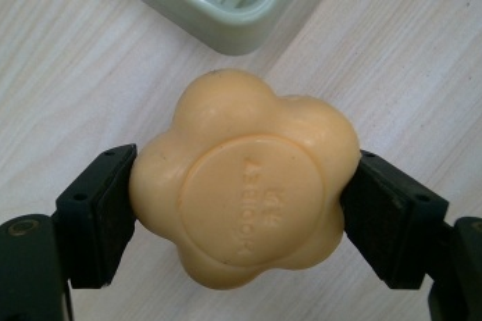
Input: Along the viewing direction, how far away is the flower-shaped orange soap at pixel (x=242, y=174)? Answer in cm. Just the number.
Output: 8
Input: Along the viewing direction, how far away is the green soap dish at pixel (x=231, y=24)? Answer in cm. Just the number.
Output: 13
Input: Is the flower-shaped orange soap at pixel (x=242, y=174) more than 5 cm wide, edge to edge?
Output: Yes.
